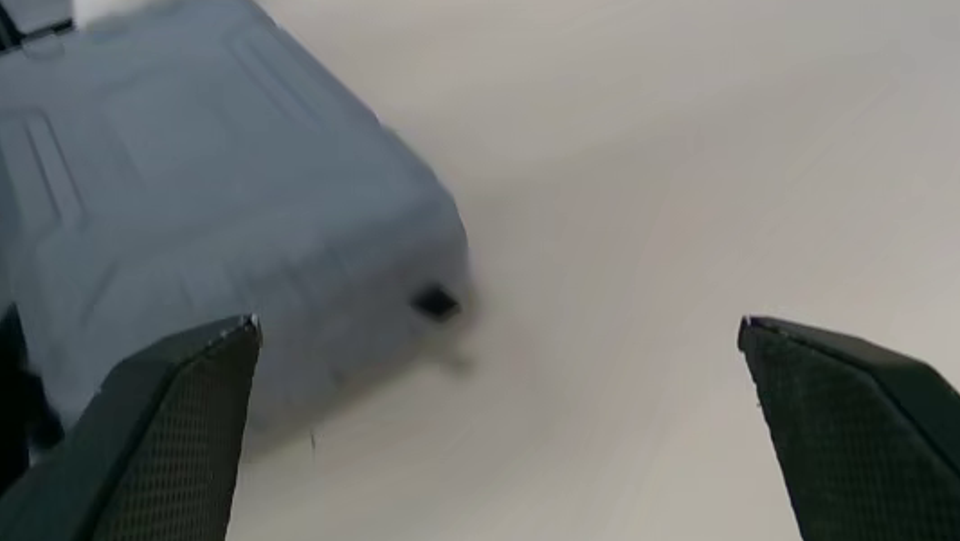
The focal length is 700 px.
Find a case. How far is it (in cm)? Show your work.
Location: (208, 188)
Edge pixels: (21, 317), (372, 111)
Size in pixels = sqrt((372 - 21)^2 + (317 - 111)^2) = 407 px
True size ≈ 11.6 cm
Distance = focal length * true size / size in pixels = 700 * 11.6 / 407 = 20.0 cm
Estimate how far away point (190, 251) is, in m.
0.186
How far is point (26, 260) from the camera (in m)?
0.196
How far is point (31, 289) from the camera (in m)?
0.189
